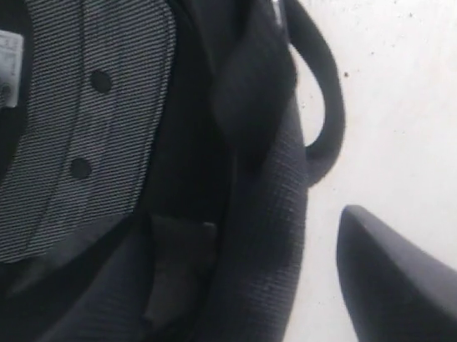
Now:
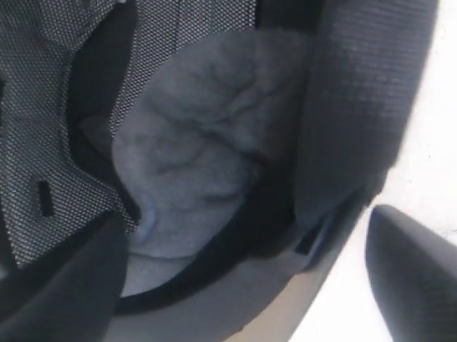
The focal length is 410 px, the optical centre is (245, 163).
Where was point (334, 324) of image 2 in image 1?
out of view
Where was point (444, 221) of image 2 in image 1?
out of view
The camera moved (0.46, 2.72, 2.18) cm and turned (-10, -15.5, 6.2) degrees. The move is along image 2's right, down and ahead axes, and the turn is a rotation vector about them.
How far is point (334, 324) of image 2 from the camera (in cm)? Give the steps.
In image 1: out of view, so can't triangulate
Estimated depth: about 26.0 cm
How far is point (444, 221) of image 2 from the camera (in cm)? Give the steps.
In image 1: out of view, so can't triangulate
Estimated depth: about 22.7 cm
